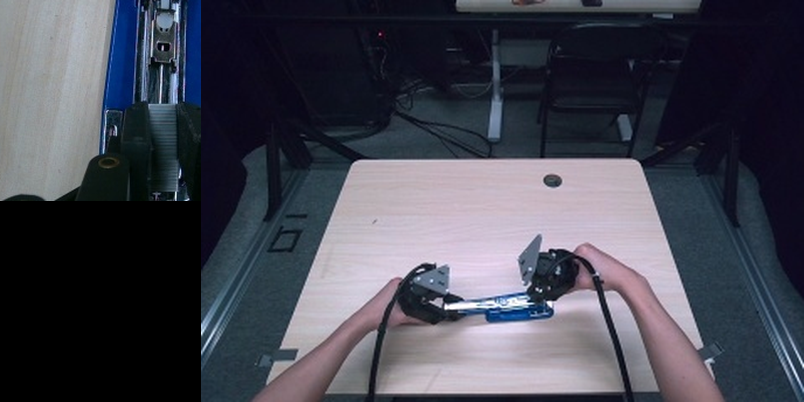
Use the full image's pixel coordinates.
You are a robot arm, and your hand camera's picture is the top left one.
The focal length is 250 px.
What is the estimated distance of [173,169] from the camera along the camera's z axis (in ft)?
0.296

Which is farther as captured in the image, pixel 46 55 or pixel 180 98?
pixel 46 55

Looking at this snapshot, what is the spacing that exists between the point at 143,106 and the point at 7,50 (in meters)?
0.097

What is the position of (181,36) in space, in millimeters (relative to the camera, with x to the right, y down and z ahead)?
(44, -34, 132)

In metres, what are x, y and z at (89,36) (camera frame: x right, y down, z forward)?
(-0.006, -0.037, 0.152)

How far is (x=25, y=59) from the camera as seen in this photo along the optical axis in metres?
0.155

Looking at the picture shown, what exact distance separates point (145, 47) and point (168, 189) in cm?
7.1

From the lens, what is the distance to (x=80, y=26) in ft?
0.504

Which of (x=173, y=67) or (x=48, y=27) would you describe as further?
(x=48, y=27)

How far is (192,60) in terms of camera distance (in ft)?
0.441

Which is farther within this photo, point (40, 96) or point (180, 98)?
point (40, 96)

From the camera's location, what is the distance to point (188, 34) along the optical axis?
13.6cm

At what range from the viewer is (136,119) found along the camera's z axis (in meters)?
0.086

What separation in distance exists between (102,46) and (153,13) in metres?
0.039

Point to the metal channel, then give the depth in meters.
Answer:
(163, 78), 0.107 meters

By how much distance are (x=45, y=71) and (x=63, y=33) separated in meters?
0.025

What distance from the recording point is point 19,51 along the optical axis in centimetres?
15.6

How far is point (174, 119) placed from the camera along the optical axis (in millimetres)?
96
